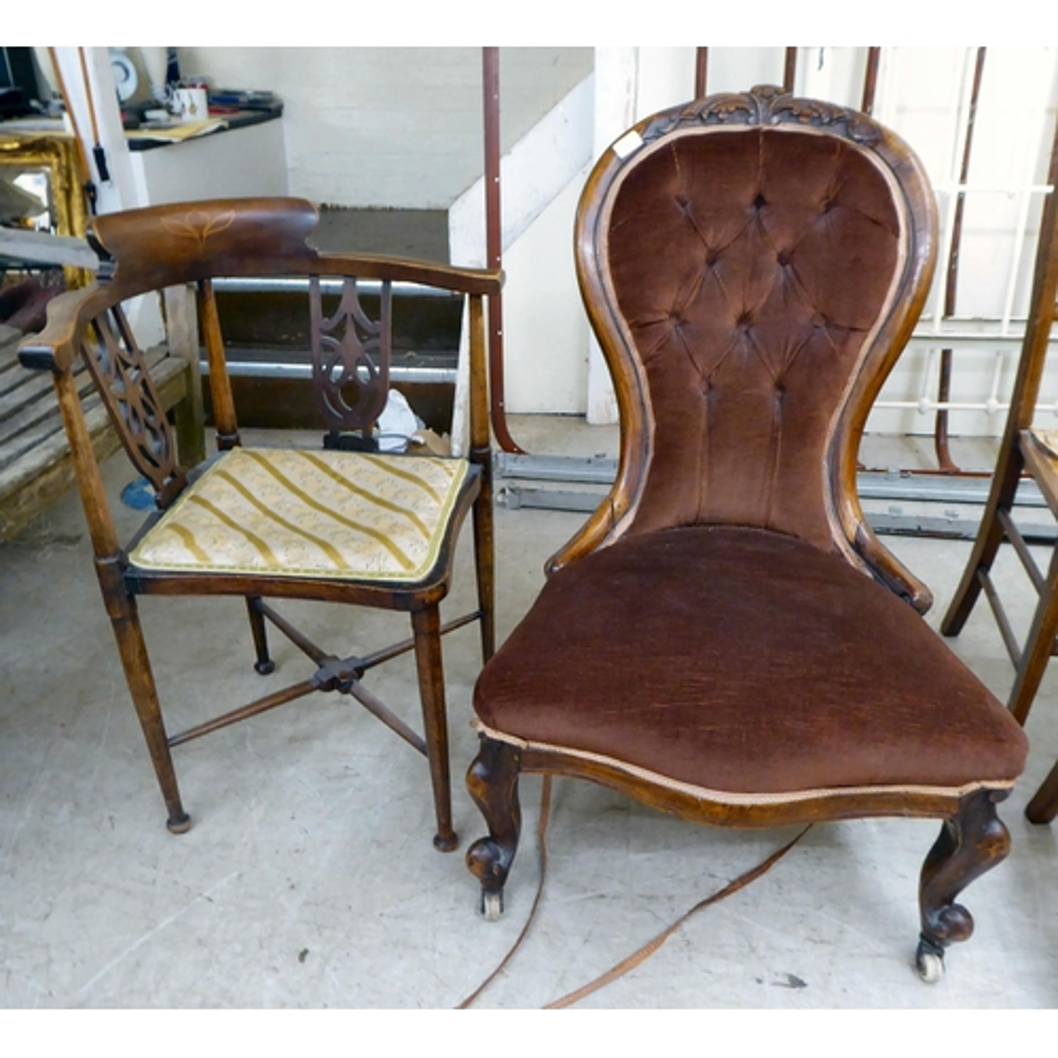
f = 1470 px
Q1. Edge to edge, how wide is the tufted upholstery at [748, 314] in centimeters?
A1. 32

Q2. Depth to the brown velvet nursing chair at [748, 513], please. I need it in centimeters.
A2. 189

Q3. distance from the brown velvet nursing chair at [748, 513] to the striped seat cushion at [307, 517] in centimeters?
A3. 56

